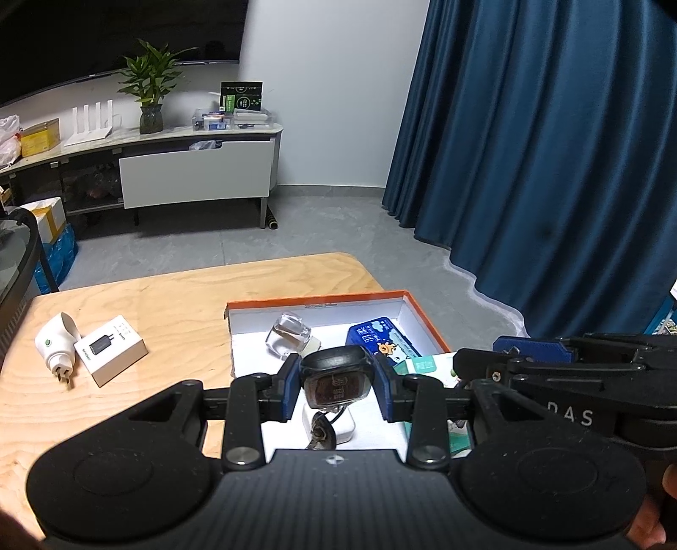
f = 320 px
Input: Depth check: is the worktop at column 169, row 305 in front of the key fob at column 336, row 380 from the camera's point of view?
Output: No.
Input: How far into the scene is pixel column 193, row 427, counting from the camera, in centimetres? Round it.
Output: 8 centimetres.
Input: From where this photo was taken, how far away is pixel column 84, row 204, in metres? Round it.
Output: 0.99 metres.
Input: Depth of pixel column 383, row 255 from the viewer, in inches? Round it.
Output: 55 inches.
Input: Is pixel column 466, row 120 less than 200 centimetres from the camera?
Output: Yes.
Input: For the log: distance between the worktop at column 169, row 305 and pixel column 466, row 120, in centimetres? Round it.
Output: 136 centimetres.
